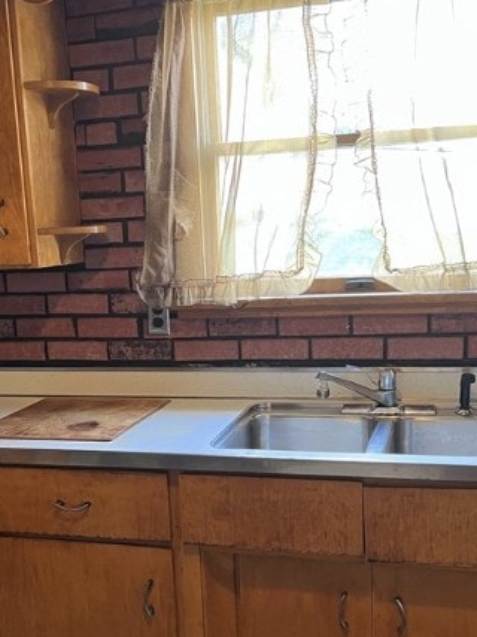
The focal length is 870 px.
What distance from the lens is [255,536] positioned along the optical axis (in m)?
1.97

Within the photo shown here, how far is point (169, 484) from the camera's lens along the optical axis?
201 centimetres

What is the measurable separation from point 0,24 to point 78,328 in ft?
2.88

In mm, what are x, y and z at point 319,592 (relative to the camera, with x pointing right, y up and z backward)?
(194, -651, -2017)

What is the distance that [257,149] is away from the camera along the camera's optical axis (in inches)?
96.8

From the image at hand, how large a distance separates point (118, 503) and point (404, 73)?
132cm

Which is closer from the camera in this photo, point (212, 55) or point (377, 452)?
point (377, 452)

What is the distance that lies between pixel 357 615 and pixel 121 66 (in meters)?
1.64

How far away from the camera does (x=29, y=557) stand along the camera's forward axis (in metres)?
2.12

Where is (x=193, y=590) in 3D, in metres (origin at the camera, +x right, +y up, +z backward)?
(-0.11, -0.65, -2.03)

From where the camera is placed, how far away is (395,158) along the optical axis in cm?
235

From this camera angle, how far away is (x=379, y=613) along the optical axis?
1989 millimetres

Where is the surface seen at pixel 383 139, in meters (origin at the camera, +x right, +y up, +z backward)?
(0.38, 0.46, -2.35)

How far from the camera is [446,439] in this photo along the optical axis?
2.33 metres

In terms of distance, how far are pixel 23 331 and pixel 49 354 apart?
0.37ft

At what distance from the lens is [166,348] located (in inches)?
103

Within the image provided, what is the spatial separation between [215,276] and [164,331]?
0.24m

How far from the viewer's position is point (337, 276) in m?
2.47

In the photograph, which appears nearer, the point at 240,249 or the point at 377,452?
the point at 377,452

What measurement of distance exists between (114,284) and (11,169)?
471mm

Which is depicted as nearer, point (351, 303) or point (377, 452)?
point (377, 452)
